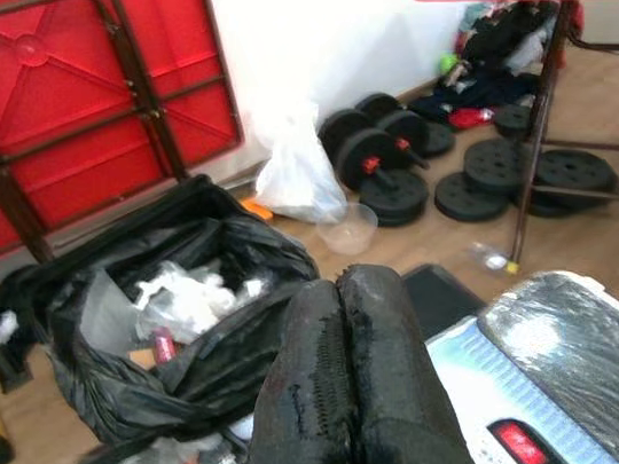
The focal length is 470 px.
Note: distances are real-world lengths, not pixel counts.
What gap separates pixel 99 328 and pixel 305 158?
2.289 feet

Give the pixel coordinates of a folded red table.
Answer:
[70,88]

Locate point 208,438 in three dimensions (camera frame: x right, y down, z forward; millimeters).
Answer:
(-194, 395, 909)

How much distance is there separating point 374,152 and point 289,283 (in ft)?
1.965

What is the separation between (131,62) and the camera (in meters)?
1.054

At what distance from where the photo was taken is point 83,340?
0.804 m

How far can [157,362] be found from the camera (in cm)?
90.6

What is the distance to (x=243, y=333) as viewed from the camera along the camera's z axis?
0.886 metres

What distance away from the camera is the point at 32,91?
3.300ft

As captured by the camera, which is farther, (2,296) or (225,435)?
(2,296)

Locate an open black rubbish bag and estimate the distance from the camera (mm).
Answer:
[162,317], 949 mm

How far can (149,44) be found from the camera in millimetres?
1099

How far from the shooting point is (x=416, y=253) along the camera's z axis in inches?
48.36

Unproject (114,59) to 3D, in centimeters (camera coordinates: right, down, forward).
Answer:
(-45.3, -40.3, 106.5)

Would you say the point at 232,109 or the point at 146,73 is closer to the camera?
the point at 146,73

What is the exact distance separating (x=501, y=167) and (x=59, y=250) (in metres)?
1.231

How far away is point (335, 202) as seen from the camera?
4.346 feet

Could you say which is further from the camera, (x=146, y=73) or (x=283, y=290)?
(x=146, y=73)

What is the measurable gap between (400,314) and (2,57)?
114.5 centimetres
